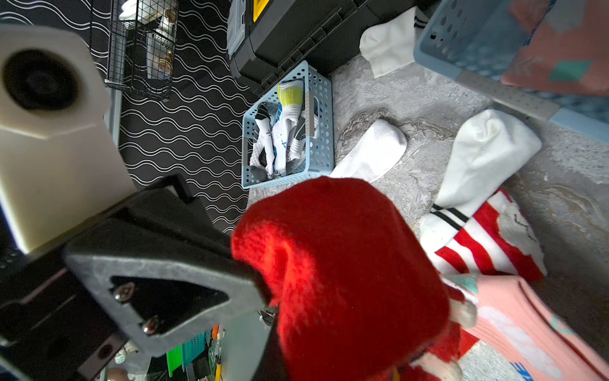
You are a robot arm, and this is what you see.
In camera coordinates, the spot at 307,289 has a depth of 6 centimeters.
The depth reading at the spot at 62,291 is 8 centimeters.
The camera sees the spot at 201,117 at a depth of 68 centimeters.
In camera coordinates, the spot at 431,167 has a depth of 30 centimeters.
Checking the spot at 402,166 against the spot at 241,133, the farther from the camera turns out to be the spot at 241,133.
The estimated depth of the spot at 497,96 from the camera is 19 centimeters.
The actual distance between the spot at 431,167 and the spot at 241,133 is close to 62 centimeters.
